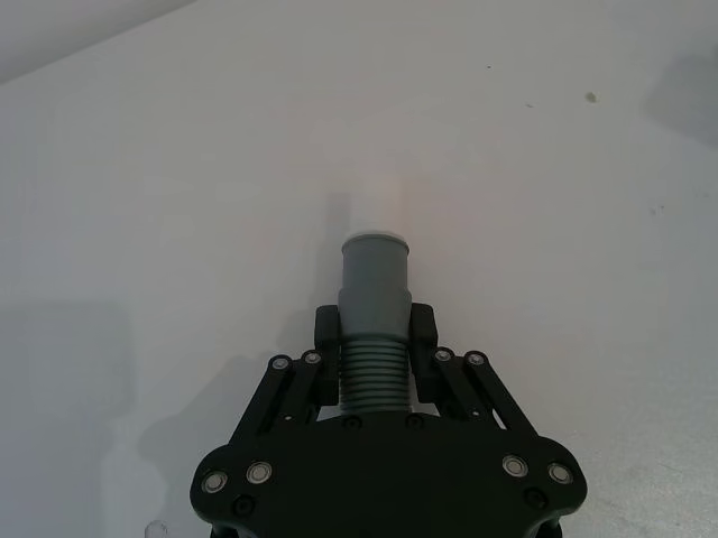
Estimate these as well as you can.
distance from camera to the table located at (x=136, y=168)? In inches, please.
8.6
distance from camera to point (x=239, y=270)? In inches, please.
7.8
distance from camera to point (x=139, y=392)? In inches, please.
7.0
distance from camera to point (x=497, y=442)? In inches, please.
4.3
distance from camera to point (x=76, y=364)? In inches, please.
7.1
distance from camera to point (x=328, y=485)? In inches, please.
4.0
